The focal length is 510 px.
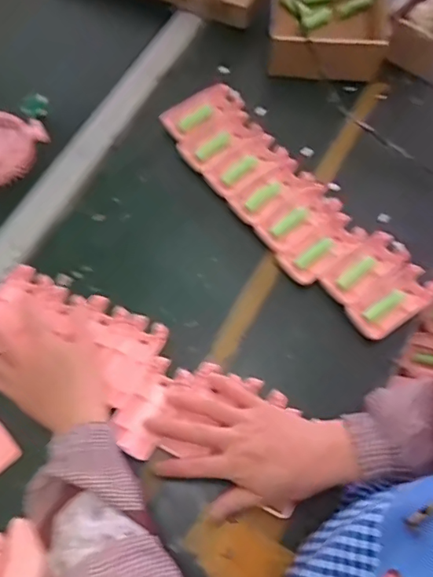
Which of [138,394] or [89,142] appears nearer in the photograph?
[138,394]

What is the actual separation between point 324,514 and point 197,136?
43.6 centimetres

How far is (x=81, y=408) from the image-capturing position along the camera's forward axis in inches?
18.09

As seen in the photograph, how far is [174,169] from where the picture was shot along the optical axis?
60.3cm

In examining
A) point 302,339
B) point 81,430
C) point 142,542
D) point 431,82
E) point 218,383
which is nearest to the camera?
point 142,542

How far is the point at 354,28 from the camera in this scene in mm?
715

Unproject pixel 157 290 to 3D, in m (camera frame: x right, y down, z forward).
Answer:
(-0.064, 0.004, 0.542)

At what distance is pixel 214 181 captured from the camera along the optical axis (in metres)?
0.589

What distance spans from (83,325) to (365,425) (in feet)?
0.921

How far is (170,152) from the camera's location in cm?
61.2

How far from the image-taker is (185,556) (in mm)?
429

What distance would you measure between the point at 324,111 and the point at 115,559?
1.725 feet

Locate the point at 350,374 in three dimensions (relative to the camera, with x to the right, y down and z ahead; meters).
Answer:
(0.136, 0.089, 0.515)

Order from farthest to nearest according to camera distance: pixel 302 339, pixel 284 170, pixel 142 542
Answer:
pixel 284 170 > pixel 302 339 > pixel 142 542

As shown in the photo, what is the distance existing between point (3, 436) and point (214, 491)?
20.7cm

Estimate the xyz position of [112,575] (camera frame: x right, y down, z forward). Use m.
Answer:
(-0.071, 0.196, 0.325)

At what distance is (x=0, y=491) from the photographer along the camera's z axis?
447 millimetres

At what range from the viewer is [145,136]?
2.048 ft

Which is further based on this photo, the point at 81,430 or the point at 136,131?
the point at 136,131

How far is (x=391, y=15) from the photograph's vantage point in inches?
25.19

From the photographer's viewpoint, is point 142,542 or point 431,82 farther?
point 431,82

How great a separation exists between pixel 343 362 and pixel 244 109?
323 mm

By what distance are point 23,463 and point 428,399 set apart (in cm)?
36.2
